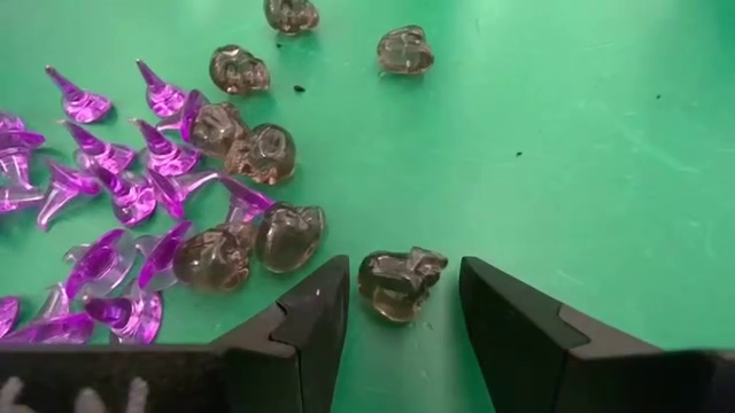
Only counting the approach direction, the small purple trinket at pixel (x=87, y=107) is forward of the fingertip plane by 0.062 metres.
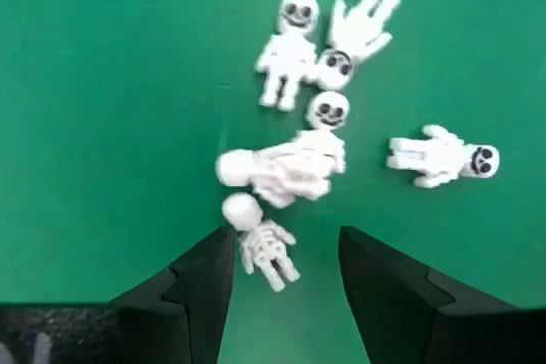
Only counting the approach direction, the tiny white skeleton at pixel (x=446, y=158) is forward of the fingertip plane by 0.007 metres.
